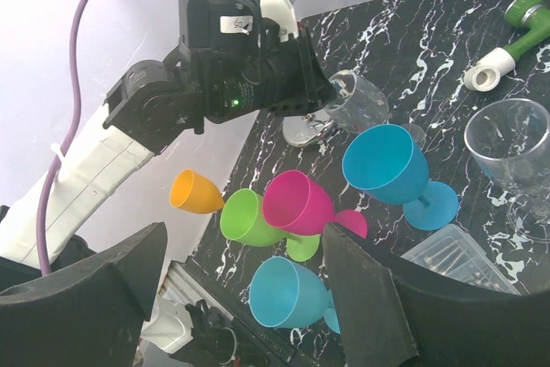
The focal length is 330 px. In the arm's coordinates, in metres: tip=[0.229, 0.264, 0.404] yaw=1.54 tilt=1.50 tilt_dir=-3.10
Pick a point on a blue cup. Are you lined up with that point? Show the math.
Blue cup: at (287, 295)
Going straight down, the gripper lands at: (485, 336)
Gap right in the picture ≈ -0.192 m
Gap up in the picture ≈ 0.065 m
Picture right, in the arm's axes = (cos(yaw), sin(yaw)) = (cos(1.54), sin(1.54)) = (0.031, 1.000)
Picture up, in the arm's axes = (-sin(yaw), cos(yaw)) = (-1.000, 0.031)
Move = gap right * picture right + gap up * picture up = -0.192 * (0.031, 1.000) + 0.065 * (-1.000, 0.031) = (-0.071, -0.190) m
Goal = tip + move = (0.229, 0.264) + (-0.071, -0.190) = (0.158, 0.074) m
Distance to move = sqrt((-0.071)^2 + (-0.190)^2) = 0.203 m
Lined up (within 0.02 m)? 0.203 >= 0.02, so no
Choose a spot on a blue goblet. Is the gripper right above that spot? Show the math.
Blue goblet: at (385, 161)
Going straight down, the gripper lands at: (485, 336)
Gap right in the picture ≈ -0.014 m
Gap up in the picture ≈ 0.197 m
Picture right, in the arm's axes = (cos(yaw), sin(yaw)) = (cos(1.54), sin(1.54)) = (0.031, 1.000)
Picture up, in the arm's axes = (-sin(yaw), cos(yaw)) = (-1.000, 0.031)
Move = gap right * picture right + gap up * picture up = -0.014 * (0.031, 1.000) + 0.197 * (-1.000, 0.031) = (-0.197, -0.008) m
Goal = tip + move = (0.229, 0.264) + (-0.197, -0.008) = (0.032, 0.256) m
Distance to move = sqrt((-0.197)^2 + (-0.008)^2) = 0.197 m
Lined up (within 0.02 m)? 0.197 >= 0.02, so no
